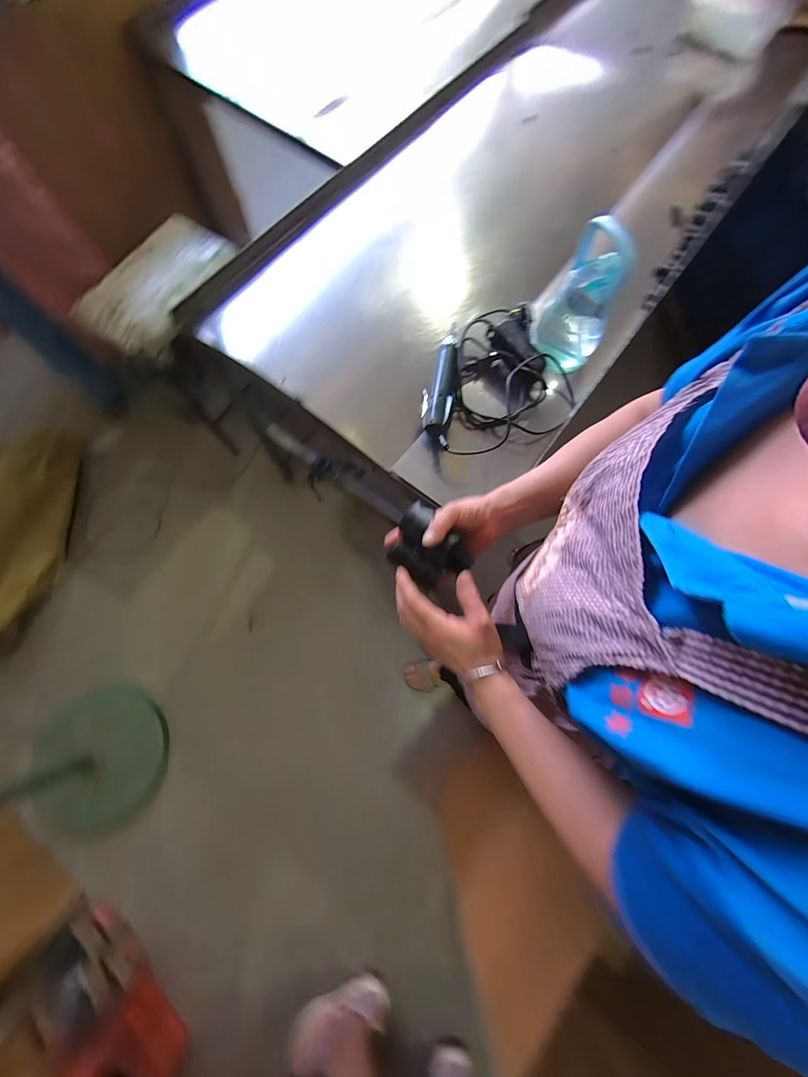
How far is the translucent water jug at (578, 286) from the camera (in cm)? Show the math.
Opposite edges: (628, 231), (544, 355)
True span ≈ 25.5 cm
Span in the image = √((628 - 544)² + (355 - 231)²) = 150 px
Focal length ≈ 360 px
Distance = focal length × true span / span in the image = 360 × 25.5 / 150 = 61.2 cm
